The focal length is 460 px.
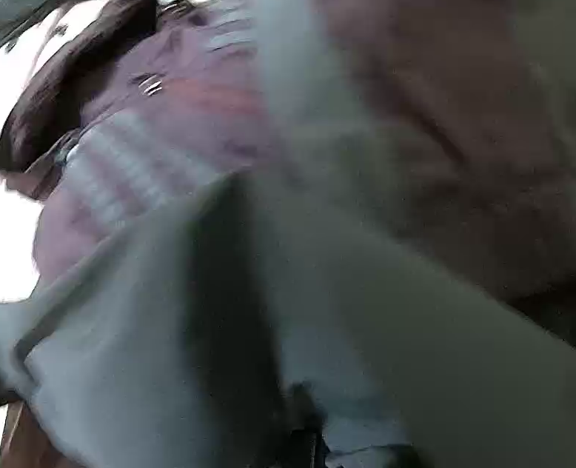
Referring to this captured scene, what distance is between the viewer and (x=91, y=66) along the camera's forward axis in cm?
31.5

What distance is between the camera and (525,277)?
4.32 inches

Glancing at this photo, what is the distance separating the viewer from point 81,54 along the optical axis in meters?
0.31

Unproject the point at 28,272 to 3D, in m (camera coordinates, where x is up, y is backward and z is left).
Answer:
(-0.021, -0.320, 0.209)

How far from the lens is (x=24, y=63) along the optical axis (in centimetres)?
49.3

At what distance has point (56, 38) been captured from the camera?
0.49m

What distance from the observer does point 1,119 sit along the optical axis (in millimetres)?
477

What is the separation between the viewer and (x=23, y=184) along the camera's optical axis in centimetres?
28.0

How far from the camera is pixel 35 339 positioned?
3.88 inches

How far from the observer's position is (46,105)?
0.29 metres
